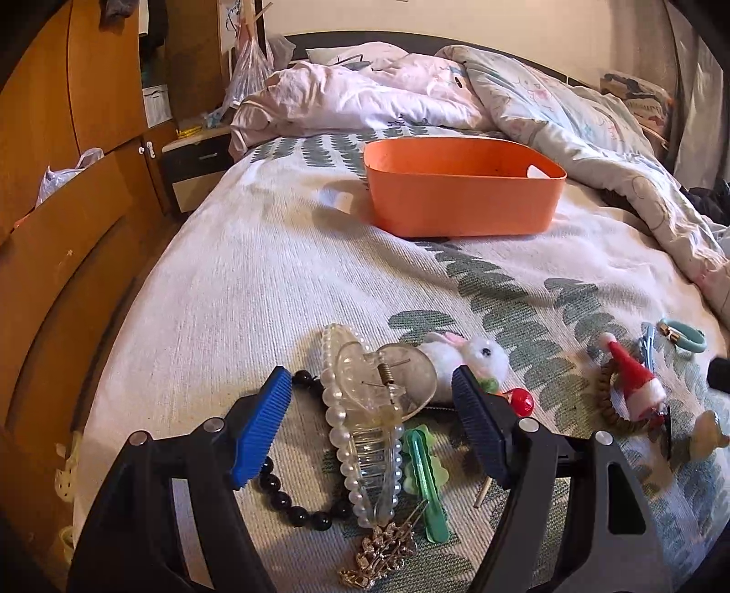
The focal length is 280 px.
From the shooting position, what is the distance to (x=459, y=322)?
18.2 centimetres

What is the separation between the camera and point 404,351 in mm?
125

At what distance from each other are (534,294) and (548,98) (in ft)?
3.323

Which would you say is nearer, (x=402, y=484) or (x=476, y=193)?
(x=402, y=484)

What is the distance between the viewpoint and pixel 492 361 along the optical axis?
12.4 centimetres

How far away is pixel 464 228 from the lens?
0.775 ft

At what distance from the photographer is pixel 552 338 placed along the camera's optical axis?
0.167 m

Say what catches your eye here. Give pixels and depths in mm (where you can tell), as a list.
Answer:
- gold chain (383, 556)
- crumpled duvet (570, 119): 698 mm
- wooden wardrobe (34, 122)
- white plush bunny (474, 356): 126 mm
- orange basket (461, 200): 213 mm
- green clip (426, 475): 104 mm

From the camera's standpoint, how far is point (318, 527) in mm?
86

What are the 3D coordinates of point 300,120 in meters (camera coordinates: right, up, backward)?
(-0.156, 0.421, -0.566)

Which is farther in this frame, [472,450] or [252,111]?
[252,111]

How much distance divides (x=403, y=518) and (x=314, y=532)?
39mm

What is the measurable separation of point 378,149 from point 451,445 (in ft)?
0.981

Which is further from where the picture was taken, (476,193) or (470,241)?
(470,241)

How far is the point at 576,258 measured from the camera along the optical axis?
0.218m

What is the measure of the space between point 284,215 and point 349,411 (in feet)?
0.724

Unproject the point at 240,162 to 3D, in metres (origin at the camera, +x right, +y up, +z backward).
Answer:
(-0.281, 0.300, -0.534)

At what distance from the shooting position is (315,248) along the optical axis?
0.231m
